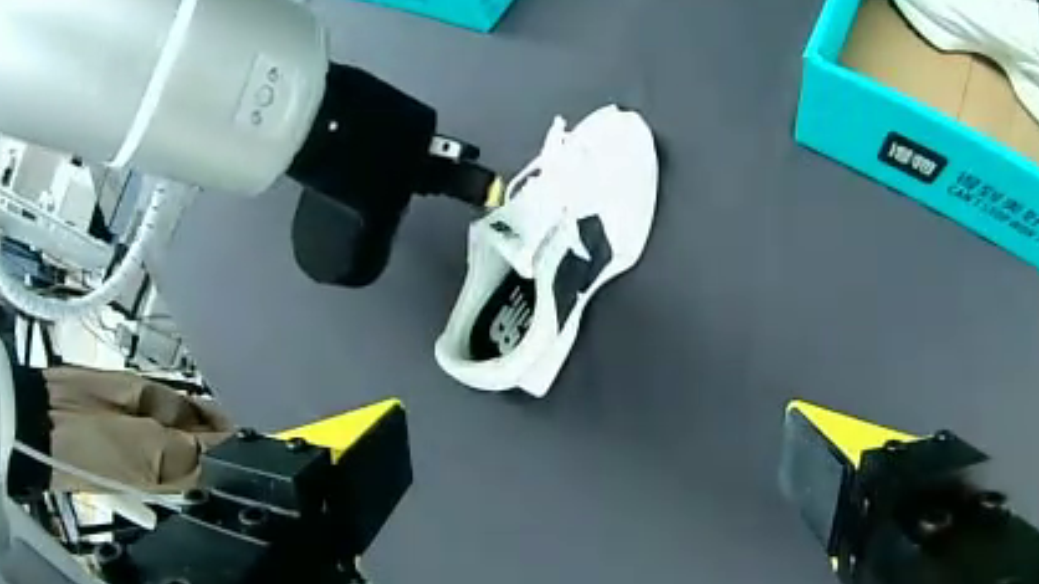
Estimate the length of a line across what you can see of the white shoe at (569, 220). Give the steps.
Actual size ≈ 28.1 cm
Endpoints: (460, 379), (640, 119)
Size in pixels = √((640 − 460)² + (379 − 119)²) = 316 px
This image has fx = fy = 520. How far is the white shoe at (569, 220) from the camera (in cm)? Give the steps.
Depth = focal length × actual size ÷ size in pixels = 520 × 28.1 ÷ 316 = 46.2 cm
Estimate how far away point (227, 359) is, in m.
0.618
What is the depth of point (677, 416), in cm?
43.7
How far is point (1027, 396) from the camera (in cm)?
34.2
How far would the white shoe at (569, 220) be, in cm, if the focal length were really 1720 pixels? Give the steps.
Depth = focal length × actual size ÷ size in pixels = 1720 × 28.1 ÷ 316 = 152.9 cm
